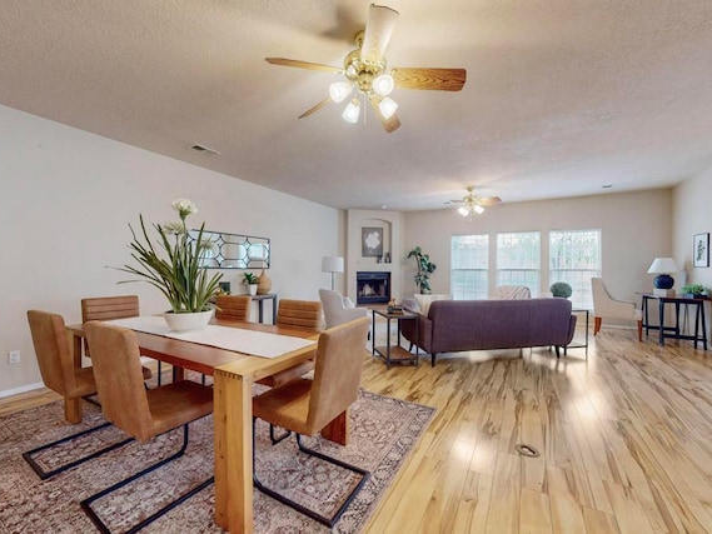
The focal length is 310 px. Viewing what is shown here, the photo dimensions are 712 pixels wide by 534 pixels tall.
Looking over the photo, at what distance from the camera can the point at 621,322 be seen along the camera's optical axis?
19.3 ft

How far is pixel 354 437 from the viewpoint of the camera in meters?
2.18

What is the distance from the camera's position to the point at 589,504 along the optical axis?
1584mm

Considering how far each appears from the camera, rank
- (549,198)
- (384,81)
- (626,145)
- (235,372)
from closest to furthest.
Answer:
1. (235,372)
2. (384,81)
3. (626,145)
4. (549,198)

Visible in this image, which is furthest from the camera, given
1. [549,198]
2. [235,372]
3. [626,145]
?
[549,198]

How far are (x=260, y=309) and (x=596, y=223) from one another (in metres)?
6.37

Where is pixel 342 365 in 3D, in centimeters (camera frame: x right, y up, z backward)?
(-7, -49, -155)

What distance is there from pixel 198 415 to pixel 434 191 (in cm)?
504

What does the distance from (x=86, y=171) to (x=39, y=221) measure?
663 mm

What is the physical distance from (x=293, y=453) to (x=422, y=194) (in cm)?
490

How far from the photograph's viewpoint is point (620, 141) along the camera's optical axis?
11.2ft

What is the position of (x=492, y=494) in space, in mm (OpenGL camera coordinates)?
(710, -1188, -1652)

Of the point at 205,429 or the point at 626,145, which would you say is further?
the point at 626,145

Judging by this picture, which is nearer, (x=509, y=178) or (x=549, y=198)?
(x=509, y=178)

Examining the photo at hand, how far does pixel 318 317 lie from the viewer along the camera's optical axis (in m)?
2.46

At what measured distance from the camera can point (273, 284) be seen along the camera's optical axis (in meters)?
5.66

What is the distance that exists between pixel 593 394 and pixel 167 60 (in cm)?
435

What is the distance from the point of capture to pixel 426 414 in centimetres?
250

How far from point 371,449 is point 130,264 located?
331 centimetres

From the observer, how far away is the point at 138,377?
1.37 metres

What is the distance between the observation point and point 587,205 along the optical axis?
6117mm

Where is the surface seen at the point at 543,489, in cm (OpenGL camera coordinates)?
(100, -118, -169)

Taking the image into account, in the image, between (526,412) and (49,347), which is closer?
(49,347)
